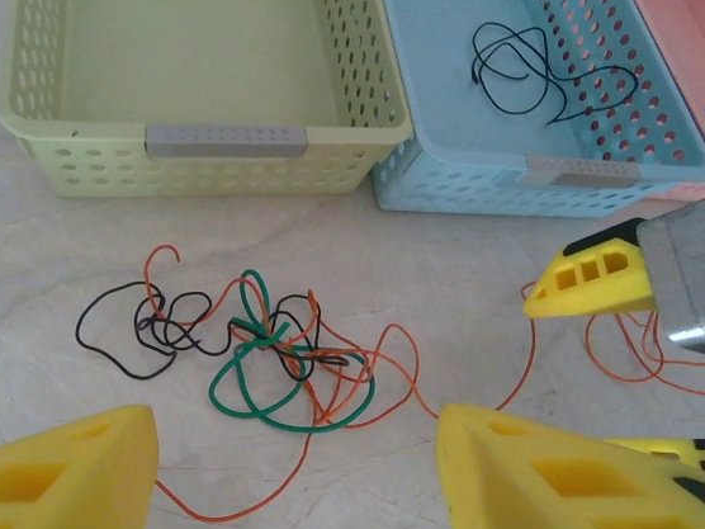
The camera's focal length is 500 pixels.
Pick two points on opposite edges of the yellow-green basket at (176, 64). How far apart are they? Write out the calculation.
Actual span ≈ 20.5 cm
Edges: (4, 66), (397, 66)
Span in the image = 397 − 4 = 393 px
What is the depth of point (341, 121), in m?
0.359
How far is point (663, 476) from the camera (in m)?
0.064
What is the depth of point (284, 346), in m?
0.286
